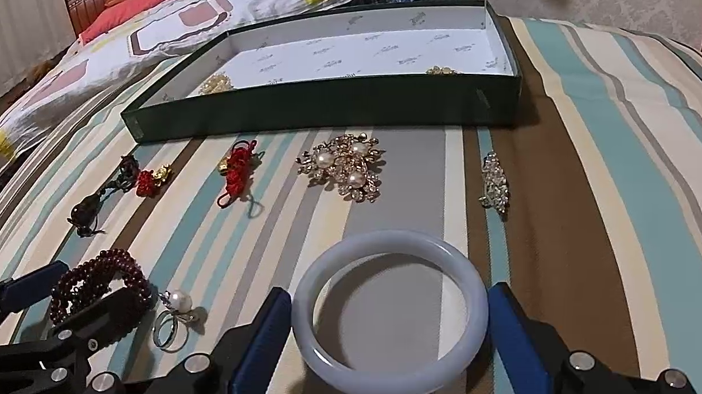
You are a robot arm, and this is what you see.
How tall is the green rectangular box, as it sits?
It stands 0.036 metres high.
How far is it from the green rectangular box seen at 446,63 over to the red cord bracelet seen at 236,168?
Somewhere around 0.194 metres.
